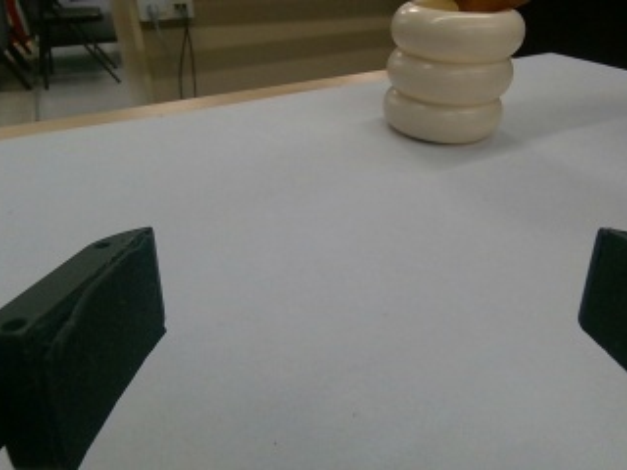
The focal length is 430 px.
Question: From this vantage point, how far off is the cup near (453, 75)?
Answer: ~12.6 inches

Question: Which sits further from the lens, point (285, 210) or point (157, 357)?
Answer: Point (285, 210)

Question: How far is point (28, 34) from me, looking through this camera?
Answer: ~134.8 inches

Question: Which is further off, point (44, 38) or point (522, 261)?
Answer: Point (44, 38)

